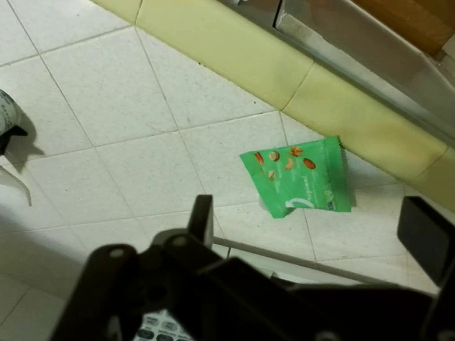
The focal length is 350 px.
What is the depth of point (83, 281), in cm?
9.5
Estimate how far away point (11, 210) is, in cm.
49.5
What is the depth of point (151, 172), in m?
0.41
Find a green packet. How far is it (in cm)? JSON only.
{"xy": [296, 172], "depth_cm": 35.8}
